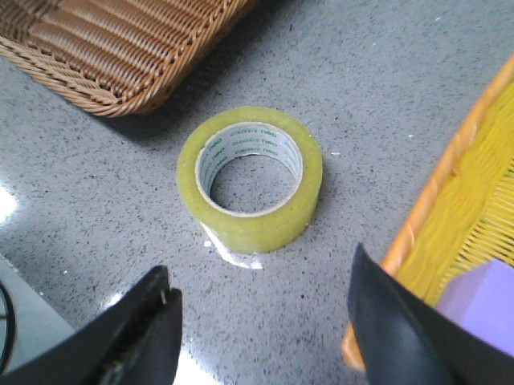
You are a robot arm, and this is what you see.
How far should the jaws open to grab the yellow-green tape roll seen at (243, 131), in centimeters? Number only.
11.5
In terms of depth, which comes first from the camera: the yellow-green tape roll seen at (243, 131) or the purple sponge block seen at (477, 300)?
purple sponge block
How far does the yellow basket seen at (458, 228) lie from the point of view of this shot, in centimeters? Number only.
29.1
